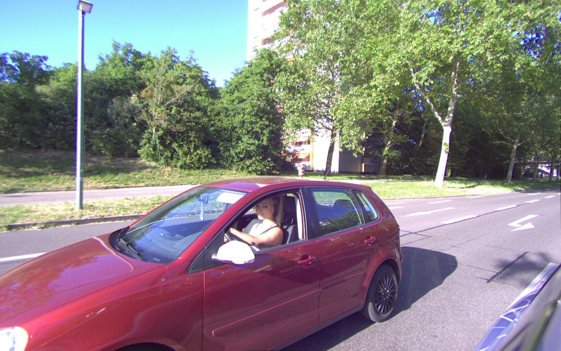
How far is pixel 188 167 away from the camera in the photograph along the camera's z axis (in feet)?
65.3

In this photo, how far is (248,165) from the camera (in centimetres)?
2225

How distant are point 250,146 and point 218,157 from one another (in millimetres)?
2615

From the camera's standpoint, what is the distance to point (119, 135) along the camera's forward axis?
19055 mm

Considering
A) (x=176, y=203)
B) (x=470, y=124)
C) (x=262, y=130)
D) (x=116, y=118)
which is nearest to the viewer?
(x=176, y=203)

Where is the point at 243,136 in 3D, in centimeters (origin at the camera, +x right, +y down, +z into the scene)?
(-258, -270, 2255)

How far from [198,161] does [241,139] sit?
4.03 metres

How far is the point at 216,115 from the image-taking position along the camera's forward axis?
22435 millimetres

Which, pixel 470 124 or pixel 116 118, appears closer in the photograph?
pixel 116 118

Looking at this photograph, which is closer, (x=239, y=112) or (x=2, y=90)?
(x=2, y=90)

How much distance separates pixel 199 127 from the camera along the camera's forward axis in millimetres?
21624

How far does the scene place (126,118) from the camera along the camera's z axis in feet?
63.6

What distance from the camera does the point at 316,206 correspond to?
163 inches

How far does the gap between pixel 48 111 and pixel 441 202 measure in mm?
23495

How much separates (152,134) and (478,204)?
19401mm

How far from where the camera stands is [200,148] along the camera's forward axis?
21.0m

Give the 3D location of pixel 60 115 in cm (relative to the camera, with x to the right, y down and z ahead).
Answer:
(-1339, -334, 1795)

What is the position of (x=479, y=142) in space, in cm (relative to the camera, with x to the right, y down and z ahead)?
(3448, -491, 4928)

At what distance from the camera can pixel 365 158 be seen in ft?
172

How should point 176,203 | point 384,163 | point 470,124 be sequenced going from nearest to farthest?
point 176,203 → point 384,163 → point 470,124

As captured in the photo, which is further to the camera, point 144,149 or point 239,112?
point 239,112

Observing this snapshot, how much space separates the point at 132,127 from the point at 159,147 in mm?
2341

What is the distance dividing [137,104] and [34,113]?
563 cm
